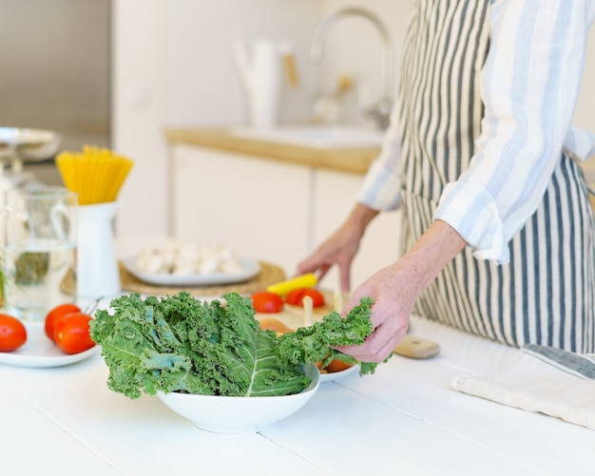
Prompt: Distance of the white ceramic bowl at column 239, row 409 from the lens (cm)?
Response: 185.5

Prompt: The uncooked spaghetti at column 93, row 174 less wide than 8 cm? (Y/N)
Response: N

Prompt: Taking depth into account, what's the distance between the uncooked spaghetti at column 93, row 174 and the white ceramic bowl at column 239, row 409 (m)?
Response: 0.747

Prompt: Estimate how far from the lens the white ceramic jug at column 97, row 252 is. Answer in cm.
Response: 252.4

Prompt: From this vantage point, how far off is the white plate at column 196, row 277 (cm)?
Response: 261.5

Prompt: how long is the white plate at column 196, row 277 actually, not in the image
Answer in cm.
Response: 24.0

